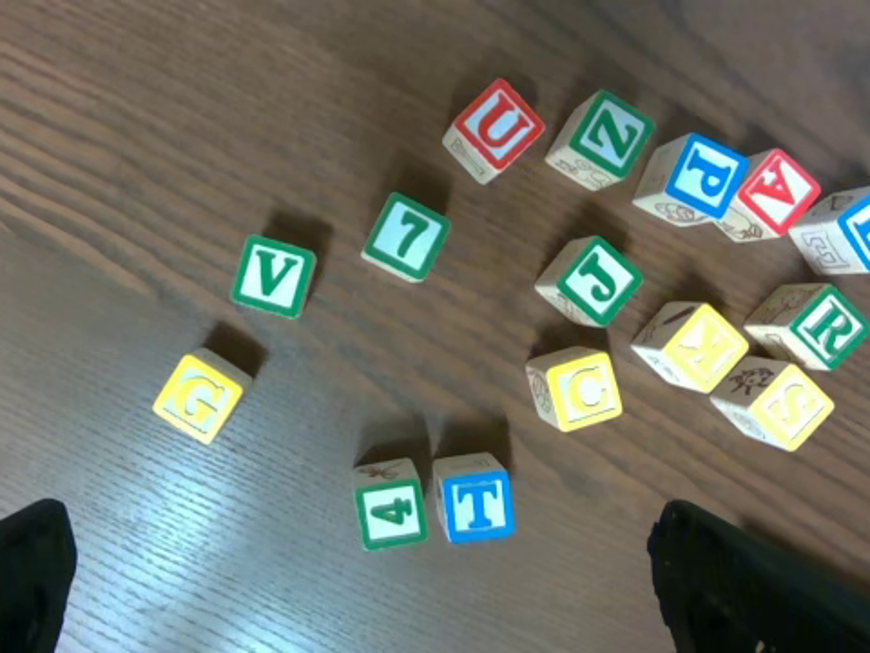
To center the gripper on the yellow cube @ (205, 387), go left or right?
Left.
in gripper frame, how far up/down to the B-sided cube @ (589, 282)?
Down: 2.4 cm.
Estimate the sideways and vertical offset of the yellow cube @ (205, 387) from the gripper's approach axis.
Left: 6.6 cm, then down: 6.4 cm.
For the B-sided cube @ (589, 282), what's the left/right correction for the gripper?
Right: 10.3 cm.
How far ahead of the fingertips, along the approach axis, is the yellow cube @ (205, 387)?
14.8 cm.
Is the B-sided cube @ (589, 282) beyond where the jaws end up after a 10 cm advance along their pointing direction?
Yes.
